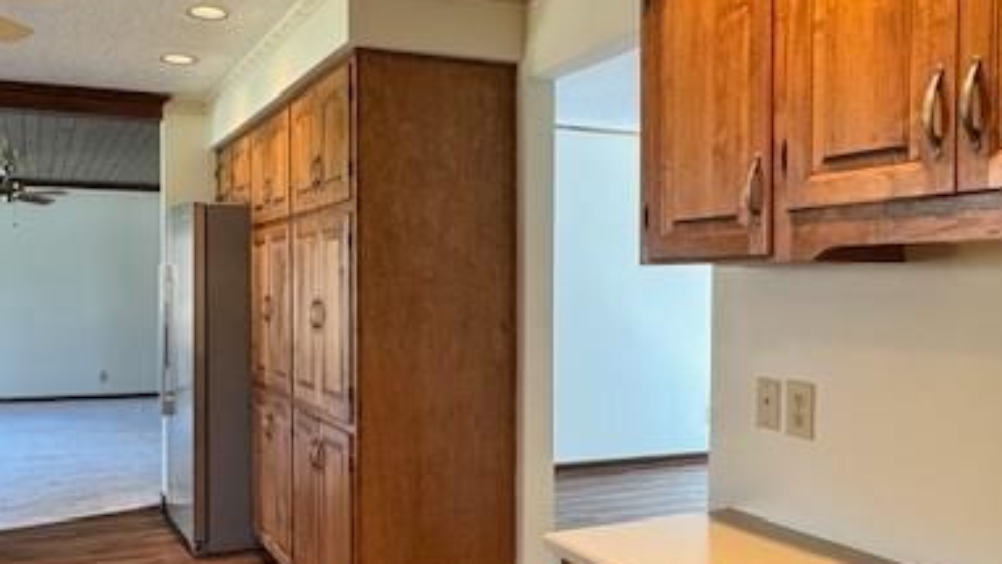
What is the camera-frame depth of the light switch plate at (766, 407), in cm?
214.5
